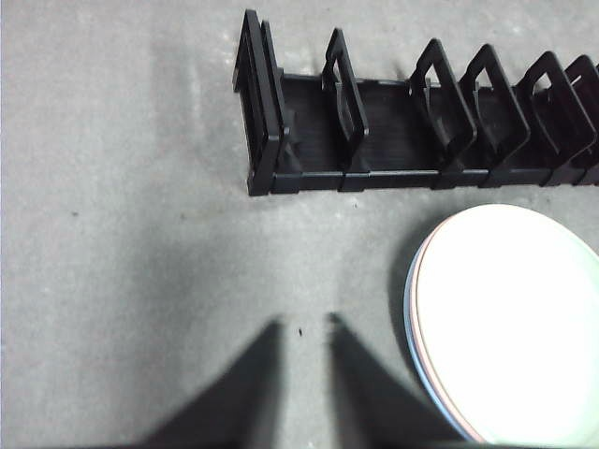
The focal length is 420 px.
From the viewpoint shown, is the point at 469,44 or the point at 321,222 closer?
the point at 321,222

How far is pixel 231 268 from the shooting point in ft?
1.03

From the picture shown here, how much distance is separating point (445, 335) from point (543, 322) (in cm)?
9.2

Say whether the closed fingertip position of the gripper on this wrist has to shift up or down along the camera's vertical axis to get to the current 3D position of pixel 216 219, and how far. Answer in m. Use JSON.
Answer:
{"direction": "up", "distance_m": 0.034}

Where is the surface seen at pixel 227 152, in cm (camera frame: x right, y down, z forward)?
(-6.6, -6.2, 35.8)

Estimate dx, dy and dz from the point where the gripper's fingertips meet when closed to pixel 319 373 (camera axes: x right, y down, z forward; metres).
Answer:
(0.008, 0.076, 0.178)

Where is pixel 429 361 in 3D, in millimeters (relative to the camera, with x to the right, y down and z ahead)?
(89, 99, 309)

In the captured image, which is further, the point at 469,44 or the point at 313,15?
the point at 469,44

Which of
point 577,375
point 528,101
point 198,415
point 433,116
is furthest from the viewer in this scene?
point 528,101

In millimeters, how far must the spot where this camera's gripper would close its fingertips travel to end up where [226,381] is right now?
41

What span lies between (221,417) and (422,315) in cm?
27.4

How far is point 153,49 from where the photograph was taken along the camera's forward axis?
381mm

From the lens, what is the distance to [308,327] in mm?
313

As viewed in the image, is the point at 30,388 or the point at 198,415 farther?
the point at 30,388

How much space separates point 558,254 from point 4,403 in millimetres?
426

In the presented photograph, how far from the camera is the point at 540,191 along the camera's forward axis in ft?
1.44

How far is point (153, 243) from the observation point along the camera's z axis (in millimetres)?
307

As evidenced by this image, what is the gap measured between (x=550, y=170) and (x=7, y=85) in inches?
19.07

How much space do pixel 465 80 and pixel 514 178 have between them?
0.11m

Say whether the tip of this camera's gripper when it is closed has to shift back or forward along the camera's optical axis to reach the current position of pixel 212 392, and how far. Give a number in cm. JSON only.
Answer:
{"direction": "back", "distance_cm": 4.2}

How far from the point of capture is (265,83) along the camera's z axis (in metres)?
0.30

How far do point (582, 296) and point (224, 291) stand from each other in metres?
0.31

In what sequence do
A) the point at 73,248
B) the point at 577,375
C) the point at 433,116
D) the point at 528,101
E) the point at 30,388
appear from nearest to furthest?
the point at 30,388
the point at 73,248
the point at 577,375
the point at 433,116
the point at 528,101

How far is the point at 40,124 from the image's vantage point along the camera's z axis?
323 millimetres

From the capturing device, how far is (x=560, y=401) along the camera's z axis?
12.93 inches

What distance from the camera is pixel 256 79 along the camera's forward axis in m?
0.30

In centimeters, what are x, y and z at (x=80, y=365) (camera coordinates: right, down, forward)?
(-13.9, 8.7, 26.4)
